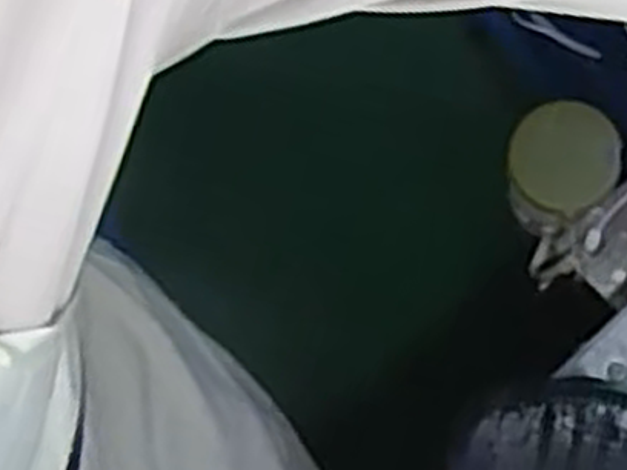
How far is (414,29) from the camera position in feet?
5.52

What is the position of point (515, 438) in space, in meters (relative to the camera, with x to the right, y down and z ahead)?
(0.117, 0.118, 0.687)

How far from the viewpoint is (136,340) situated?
0.61 m

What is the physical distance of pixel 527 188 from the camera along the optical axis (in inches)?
31.11

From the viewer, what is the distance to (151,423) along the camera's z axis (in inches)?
23.42

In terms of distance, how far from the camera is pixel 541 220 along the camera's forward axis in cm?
85.0

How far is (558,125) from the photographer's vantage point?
2.570 ft

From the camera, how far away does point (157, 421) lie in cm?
59.9

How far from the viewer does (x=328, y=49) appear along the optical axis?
1.75 meters

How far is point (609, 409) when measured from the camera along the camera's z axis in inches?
27.21

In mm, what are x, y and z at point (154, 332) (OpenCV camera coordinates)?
(-79, 49, 618)
